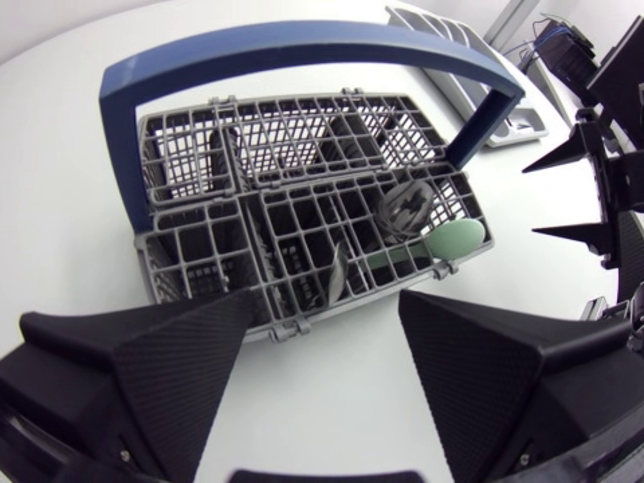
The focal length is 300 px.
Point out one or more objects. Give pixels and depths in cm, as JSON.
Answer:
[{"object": "grey utensil", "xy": [408, 212], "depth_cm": 16.6}]

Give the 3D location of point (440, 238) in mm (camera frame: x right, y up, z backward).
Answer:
(70, 1, -170)

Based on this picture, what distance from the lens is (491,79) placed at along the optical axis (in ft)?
0.379

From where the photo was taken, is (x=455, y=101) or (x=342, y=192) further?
(x=455, y=101)

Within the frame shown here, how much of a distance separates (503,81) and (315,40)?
4.23 inches

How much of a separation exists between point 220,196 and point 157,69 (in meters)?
0.089

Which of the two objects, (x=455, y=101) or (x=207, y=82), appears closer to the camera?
(x=207, y=82)

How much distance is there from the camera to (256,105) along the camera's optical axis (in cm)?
18.2

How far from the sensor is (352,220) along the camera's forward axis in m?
0.169

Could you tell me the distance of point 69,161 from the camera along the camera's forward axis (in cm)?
24.4

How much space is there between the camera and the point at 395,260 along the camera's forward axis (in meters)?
0.173

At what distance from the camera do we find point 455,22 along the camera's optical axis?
1.785 feet

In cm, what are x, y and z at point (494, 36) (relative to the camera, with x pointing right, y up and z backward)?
(55.1, 63.9, -68.7)

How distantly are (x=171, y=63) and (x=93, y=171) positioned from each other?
0.901ft

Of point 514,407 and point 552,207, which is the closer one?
point 514,407

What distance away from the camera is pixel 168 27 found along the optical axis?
1.186 feet

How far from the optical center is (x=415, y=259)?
183 mm

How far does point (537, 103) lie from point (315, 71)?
668mm
